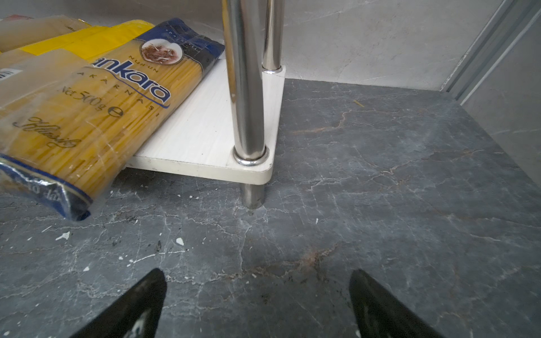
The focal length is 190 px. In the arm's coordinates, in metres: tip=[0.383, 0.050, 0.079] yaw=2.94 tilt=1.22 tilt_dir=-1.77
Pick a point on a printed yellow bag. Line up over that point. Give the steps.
Printed yellow bag: at (72, 135)
Where the gripper would land: (255, 306)
Error right in the image ≈ -0.123 m
Error up in the image ≈ 0.075 m
Image right, in the arm's axes = (cos(yaw), sin(yaw)) = (cos(2.94), sin(2.94)) = (-0.980, 0.200)
Image up, in the arm's axes = (-sin(yaw), cos(yaw)) = (-0.200, -0.980)
Move = error right × image right + error up × image up = -0.123 × (-0.980, 0.200) + 0.075 × (-0.200, -0.980) = (0.106, -0.098) m
Target = tip + move = (0.383, 0.050) + (0.106, -0.098) = (0.489, -0.048) m
Distance to move = √(0.106² + (-0.098)²) = 0.144 m
Lined up before the move (within 0.02 m)? 0.144 ≥ 0.02, so no
